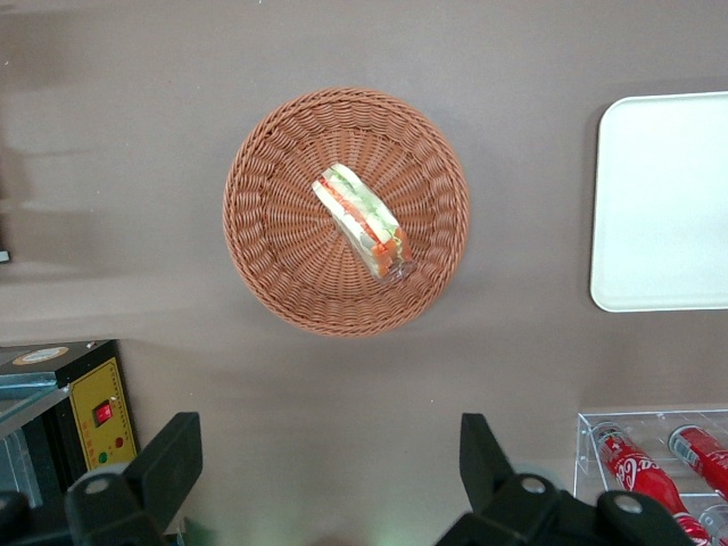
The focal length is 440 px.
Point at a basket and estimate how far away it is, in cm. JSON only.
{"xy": [267, 261], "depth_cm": 57.5}
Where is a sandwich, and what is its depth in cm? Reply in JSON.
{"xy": [362, 220], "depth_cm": 47.0}
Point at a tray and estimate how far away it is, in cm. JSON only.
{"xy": [666, 204], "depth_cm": 55.0}
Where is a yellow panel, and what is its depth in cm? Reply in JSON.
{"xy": [94, 411], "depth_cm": 56.9}
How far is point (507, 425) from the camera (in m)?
0.624
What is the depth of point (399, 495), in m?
0.655
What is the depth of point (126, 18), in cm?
54.3
